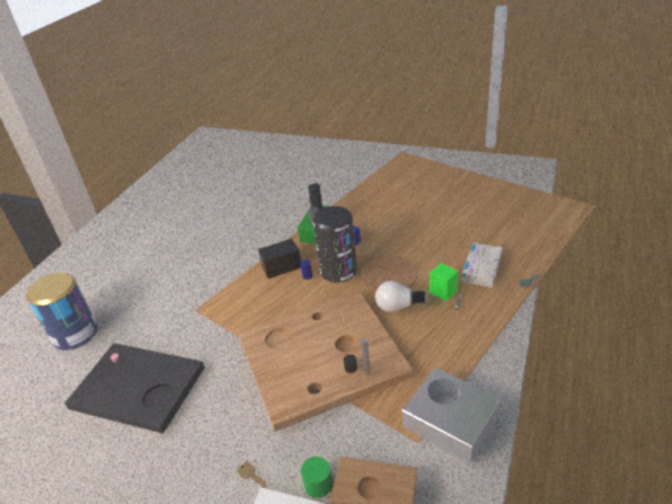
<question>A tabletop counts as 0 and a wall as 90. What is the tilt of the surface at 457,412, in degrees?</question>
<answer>around 0 degrees</answer>
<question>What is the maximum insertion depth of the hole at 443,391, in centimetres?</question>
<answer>around 3.5 centimetres</answer>
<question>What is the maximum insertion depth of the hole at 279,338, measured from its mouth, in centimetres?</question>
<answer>around 0.8 centimetres</answer>
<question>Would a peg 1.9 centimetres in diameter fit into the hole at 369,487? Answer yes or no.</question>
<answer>yes</answer>
